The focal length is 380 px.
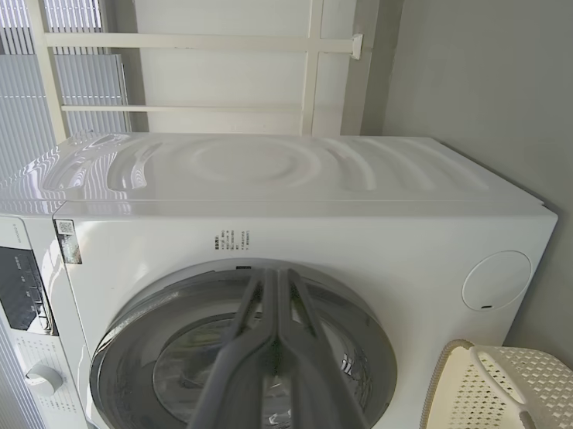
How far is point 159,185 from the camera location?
1.709 feet

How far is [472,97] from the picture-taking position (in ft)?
2.374

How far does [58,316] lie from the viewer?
0.507 metres

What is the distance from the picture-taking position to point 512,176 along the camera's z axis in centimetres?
61.3

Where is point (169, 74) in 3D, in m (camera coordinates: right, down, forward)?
(-0.328, -0.393, 1.048)

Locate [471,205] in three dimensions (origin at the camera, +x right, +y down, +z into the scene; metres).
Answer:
(0.241, -0.012, 0.511)

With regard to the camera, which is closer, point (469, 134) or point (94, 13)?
point (469, 134)

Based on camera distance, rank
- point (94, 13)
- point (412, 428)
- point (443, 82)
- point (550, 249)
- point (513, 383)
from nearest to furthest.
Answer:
point (513, 383)
point (550, 249)
point (412, 428)
point (443, 82)
point (94, 13)

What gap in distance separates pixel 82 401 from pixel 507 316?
0.672m

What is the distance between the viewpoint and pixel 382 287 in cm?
52.9

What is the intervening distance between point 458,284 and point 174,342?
40.4 centimetres

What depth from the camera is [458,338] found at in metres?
0.587

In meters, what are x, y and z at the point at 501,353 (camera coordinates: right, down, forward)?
(0.274, 0.178, 0.499)

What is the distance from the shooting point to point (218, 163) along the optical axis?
0.605 m

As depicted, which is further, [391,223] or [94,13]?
[94,13]

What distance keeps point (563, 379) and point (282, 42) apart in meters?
0.927

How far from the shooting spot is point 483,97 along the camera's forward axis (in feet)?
2.272

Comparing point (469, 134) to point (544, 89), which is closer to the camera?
point (544, 89)

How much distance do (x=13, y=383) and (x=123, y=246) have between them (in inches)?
64.72

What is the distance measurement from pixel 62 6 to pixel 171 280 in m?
0.926

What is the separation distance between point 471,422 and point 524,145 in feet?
1.480

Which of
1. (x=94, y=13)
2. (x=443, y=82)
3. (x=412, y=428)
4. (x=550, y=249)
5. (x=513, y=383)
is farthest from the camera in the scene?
(x=94, y=13)

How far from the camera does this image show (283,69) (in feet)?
3.506
